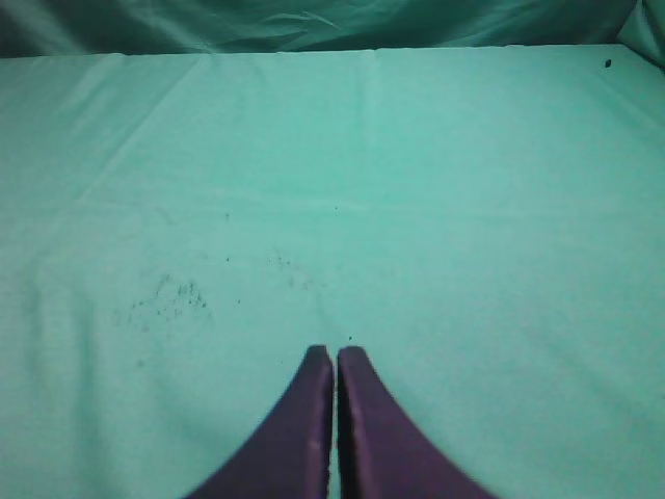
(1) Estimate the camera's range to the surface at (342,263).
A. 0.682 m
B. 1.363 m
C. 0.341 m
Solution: C. 0.341 m
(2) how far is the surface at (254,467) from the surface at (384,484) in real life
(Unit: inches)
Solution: 0.7 in.
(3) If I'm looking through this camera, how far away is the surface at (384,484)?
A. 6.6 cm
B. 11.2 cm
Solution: A. 6.6 cm
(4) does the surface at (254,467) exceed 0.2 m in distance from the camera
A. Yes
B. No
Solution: B. No
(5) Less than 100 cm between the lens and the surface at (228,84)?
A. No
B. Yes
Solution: B. Yes
